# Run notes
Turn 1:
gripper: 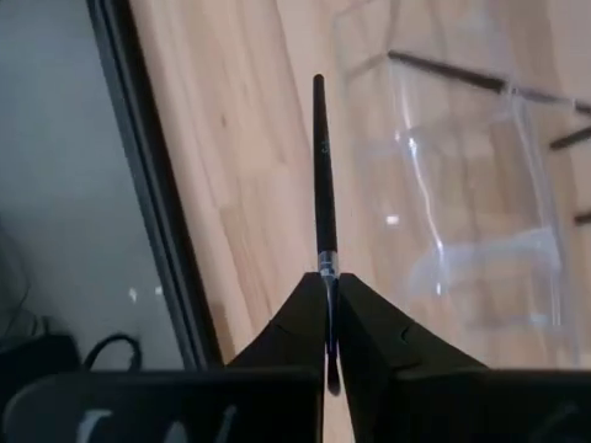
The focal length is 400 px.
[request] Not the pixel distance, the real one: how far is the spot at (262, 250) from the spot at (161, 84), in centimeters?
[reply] approx. 15.6 centimetres
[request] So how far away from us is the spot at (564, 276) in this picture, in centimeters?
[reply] approx. 20.8 centimetres
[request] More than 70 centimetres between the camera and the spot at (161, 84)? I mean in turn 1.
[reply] no
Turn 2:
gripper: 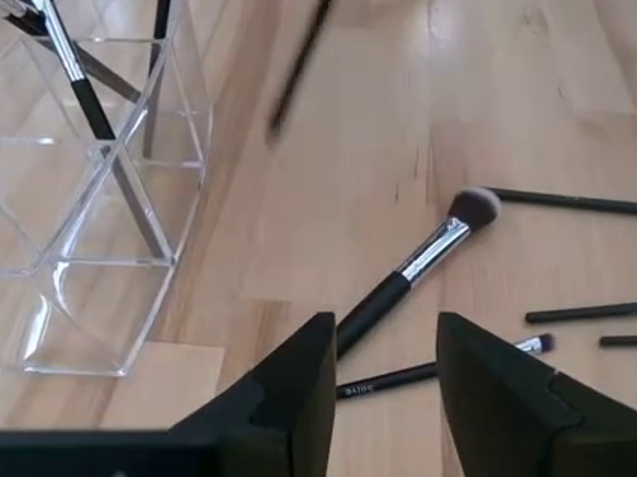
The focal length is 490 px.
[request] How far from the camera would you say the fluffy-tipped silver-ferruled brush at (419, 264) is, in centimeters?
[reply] approx. 22.5 centimetres
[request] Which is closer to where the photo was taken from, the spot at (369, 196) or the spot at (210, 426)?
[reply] the spot at (210, 426)
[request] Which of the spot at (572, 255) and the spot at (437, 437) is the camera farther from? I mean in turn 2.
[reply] the spot at (572, 255)
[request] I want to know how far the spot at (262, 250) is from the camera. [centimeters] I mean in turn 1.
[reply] approx. 29.9 centimetres
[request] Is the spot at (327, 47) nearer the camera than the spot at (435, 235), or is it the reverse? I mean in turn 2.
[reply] the spot at (435, 235)
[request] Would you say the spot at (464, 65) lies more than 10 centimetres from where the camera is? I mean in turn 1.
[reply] yes
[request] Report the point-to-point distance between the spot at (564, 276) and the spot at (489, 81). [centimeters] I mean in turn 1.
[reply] approx. 11.0 centimetres
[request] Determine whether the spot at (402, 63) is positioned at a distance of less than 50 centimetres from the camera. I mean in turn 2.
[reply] yes
